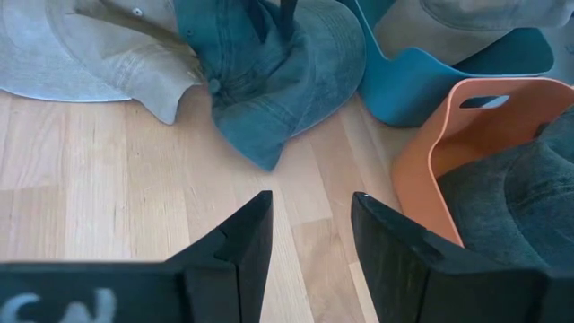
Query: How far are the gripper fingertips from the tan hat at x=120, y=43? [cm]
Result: 25.3 centimetres
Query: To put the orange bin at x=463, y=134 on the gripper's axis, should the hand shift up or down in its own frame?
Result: down
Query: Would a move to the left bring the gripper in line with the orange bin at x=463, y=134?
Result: no
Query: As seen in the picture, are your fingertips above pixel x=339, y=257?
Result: yes
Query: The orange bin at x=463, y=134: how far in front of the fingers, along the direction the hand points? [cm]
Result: 24.7 centimetres
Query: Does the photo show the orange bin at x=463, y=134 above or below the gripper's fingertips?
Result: above
